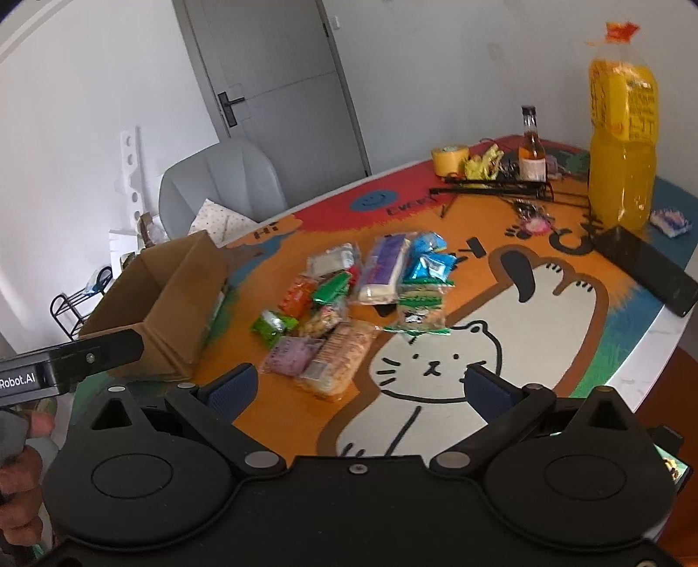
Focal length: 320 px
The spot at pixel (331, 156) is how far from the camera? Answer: Around 204.0 centimetres.
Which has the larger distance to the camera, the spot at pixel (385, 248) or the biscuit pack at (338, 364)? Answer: The spot at pixel (385, 248).
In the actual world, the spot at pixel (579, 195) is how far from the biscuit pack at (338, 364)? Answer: Around 48.0 centimetres.
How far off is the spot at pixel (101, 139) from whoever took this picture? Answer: Around 134.4 centimetres.
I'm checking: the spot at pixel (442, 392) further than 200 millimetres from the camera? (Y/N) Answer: Y.
